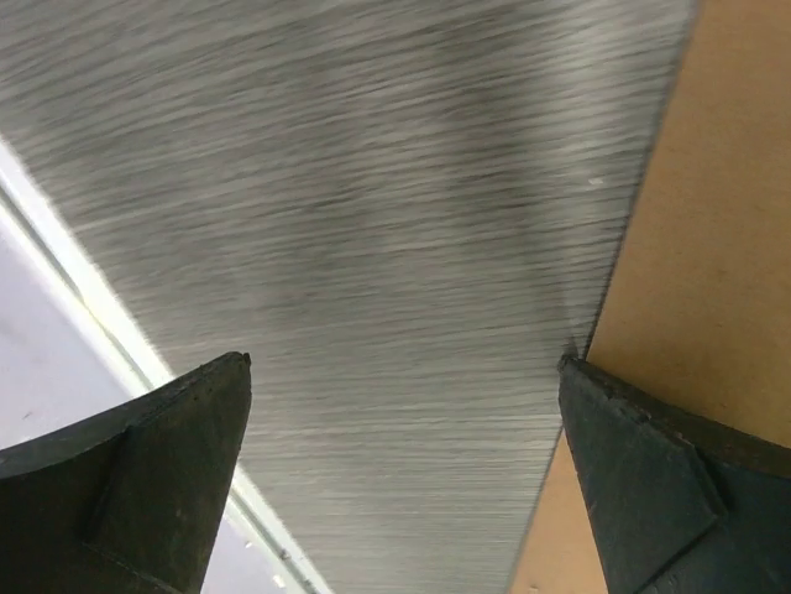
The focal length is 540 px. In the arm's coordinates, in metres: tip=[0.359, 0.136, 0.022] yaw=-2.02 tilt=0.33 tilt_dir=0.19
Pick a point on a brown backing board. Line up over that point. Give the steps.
Brown backing board: pixel (770, 316)
Spot straight below the gripper: (410, 349)
Gap right in the image ≈ 0.086 m
Gap up in the image ≈ 0.027 m
Image right, in the arm's axes = (cos(yaw), sin(yaw)) = (cos(-2.02), sin(-2.02)) = (-0.434, -0.901)
Image up, in the arm's axes = (-sin(yaw), cos(yaw)) = (0.901, -0.434)
Move = gap right × image right + gap up × image up = 0.086 × (-0.434, -0.901) + 0.027 × (0.901, -0.434) = (-0.013, -0.089) m
New position = tip + move = (0.359, 0.136) + (-0.013, -0.089) = (0.346, 0.047) m
Length of the move = √((-0.013)² + (-0.089)²) = 0.090 m
Lined up already (within 0.02 m)? 0.090 ≥ 0.02, so no
